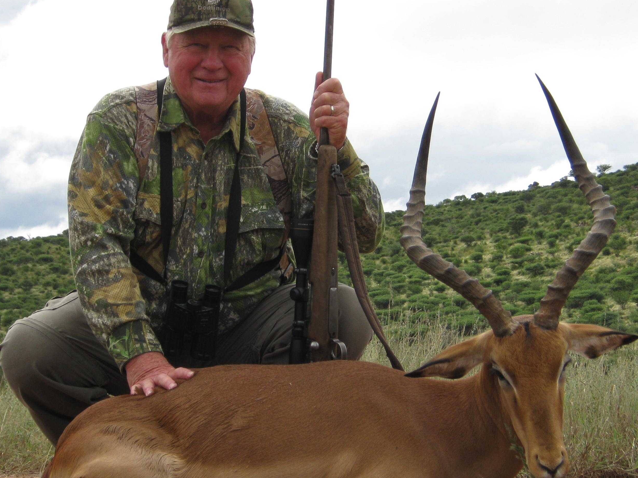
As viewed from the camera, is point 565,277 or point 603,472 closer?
point 565,277

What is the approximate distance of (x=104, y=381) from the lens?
5.39 meters

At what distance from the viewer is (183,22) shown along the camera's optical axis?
515 centimetres

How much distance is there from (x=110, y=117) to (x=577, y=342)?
3.26 meters

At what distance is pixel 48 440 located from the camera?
640 cm

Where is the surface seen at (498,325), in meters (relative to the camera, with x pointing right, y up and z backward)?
(0.96, -0.46, -4.14)

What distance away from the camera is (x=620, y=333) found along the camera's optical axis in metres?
4.38

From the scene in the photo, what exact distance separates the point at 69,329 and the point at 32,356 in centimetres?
31

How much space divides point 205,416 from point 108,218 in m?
1.49

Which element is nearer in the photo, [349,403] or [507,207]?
[349,403]

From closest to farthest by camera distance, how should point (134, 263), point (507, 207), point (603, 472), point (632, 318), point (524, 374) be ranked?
point (524, 374), point (134, 263), point (603, 472), point (632, 318), point (507, 207)

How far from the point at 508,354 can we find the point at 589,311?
22.4 metres

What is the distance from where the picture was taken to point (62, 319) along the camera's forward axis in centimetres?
524

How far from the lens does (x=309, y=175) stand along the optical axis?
18.3 ft

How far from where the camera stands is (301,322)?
505cm

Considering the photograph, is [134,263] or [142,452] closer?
[142,452]

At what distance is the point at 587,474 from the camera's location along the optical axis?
620 cm

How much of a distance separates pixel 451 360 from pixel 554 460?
100 cm

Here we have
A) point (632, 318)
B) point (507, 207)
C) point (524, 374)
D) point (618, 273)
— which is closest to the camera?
point (524, 374)

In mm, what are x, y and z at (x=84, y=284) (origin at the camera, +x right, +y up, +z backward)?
(-1448, -281, -4661)

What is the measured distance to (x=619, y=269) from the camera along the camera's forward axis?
32.1m

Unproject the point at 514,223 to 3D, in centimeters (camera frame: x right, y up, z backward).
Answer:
(1099, 86, -4372)

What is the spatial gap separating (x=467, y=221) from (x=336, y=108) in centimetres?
4497
